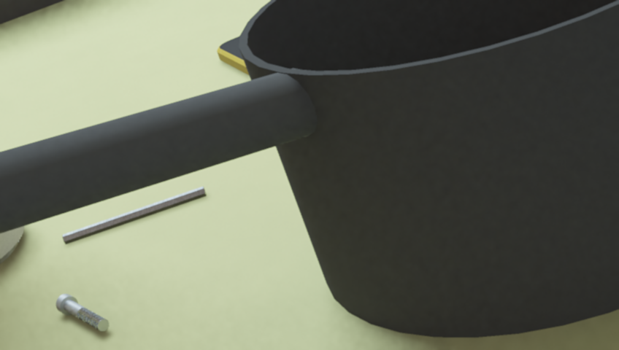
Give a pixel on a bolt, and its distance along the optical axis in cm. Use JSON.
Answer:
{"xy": [80, 312], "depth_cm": 54.4}

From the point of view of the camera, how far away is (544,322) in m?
0.44

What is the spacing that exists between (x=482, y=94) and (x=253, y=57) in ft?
0.30

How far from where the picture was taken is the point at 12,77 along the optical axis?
92.8cm

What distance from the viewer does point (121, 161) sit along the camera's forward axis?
0.40 meters

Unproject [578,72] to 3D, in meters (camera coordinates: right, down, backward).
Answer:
(0.078, -0.030, -0.408)

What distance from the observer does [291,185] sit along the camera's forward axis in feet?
1.61

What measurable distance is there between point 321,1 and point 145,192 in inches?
6.25

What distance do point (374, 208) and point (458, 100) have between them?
0.05m

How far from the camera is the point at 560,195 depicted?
42.2cm

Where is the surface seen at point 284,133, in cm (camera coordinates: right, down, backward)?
(-0.8, -1.3, -43.5)

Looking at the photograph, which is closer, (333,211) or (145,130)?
(145,130)

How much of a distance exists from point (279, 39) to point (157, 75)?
0.32 m

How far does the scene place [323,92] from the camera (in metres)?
0.43

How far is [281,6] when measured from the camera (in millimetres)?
527

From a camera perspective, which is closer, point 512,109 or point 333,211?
point 512,109

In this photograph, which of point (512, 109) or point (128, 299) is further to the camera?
point (128, 299)

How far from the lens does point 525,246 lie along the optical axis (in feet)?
1.41
